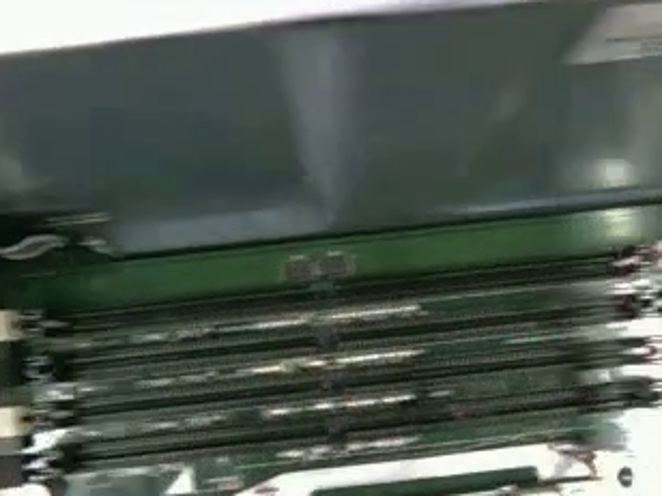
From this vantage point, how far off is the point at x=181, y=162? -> approximately 13.8 centimetres
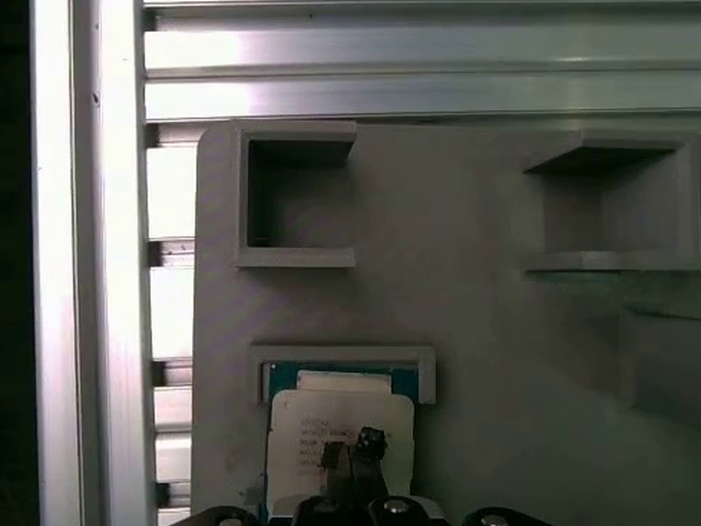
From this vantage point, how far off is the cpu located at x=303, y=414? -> approximately 16.9 centimetres
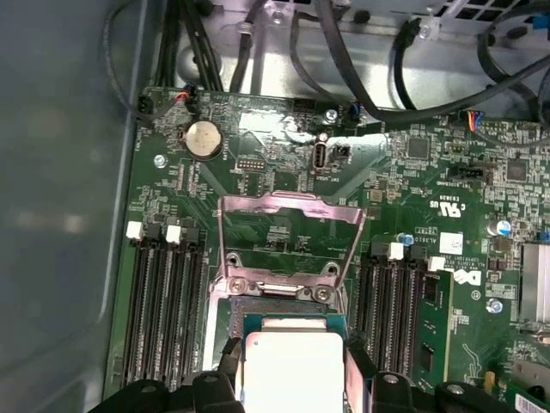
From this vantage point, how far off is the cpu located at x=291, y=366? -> approximately 14.7 centimetres
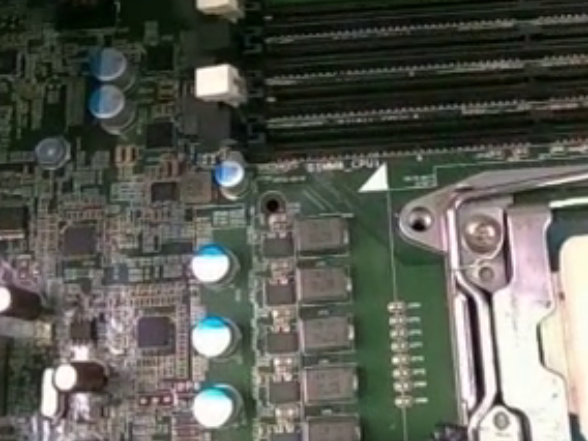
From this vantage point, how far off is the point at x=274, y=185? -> approximately 18.7 centimetres
